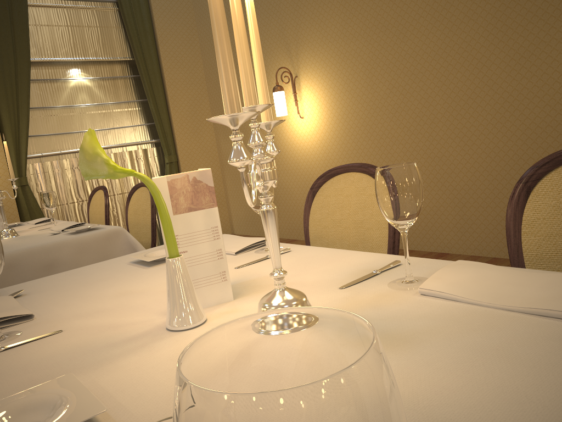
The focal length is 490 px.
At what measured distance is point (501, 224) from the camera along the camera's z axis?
349 centimetres

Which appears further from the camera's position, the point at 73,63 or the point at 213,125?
the point at 213,125

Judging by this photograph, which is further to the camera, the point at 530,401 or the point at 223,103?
the point at 223,103

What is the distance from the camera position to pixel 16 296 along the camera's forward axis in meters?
1.34

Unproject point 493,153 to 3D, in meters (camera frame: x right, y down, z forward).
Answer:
(1.50, -0.41, 3.44)

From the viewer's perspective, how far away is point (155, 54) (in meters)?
5.76

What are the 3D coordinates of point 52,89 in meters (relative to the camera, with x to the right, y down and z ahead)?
(-2.47, -1.32, 5.27)

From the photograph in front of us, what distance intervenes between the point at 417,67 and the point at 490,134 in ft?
2.57

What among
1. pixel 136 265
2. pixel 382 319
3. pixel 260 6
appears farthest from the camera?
pixel 260 6

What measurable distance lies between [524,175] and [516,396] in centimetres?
79

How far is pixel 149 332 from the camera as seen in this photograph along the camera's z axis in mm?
889

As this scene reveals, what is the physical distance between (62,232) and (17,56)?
303 centimetres

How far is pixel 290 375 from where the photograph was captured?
0.73ft

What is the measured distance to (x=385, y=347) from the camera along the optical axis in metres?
0.68

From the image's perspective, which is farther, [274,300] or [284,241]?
[284,241]

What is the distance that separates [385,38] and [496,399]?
383cm

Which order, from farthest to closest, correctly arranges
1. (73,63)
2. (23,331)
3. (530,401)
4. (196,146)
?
(196,146)
(73,63)
(23,331)
(530,401)

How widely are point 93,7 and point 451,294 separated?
570cm

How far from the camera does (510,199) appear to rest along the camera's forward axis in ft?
3.90

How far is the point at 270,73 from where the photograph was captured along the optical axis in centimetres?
514

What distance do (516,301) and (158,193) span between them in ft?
2.00

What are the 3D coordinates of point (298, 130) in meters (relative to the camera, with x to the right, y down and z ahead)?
(0.18, -0.82, 4.98)

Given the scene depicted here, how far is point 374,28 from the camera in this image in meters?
4.01
